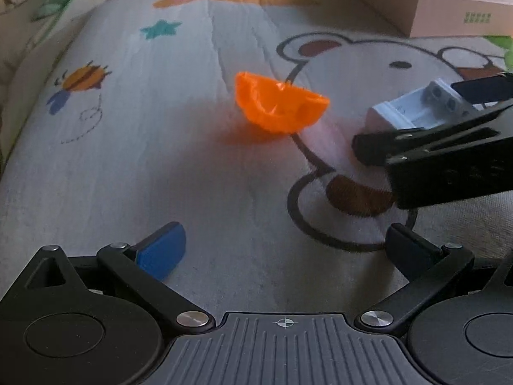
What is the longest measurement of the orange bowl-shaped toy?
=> Roughly 5.4 centimetres.
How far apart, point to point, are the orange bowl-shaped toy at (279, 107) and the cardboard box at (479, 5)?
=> Close to 28.0 centimetres.
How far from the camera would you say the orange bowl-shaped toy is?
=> It's about 18.8 centimetres away.
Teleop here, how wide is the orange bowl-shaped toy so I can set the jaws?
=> Just about 3.2 centimetres.
